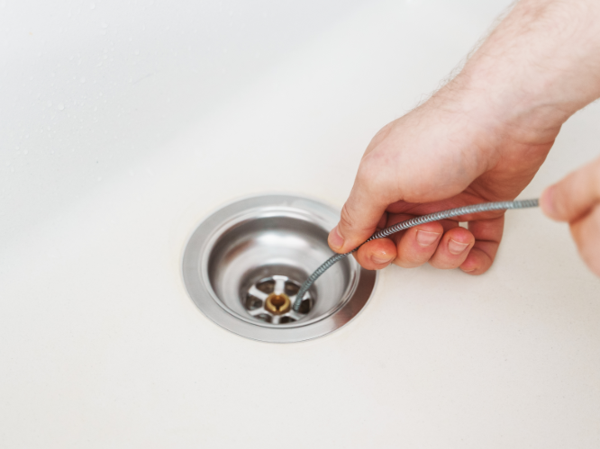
I want to know how far the drain strainer near (272, 269) is from the camera.
[A] 0.470 m [B] 0.958 m
Answer:
A
Tell me how wide the drain strainer near (272, 269) is.
[A] 0.063 m [B] 0.110 m
Answer:
B
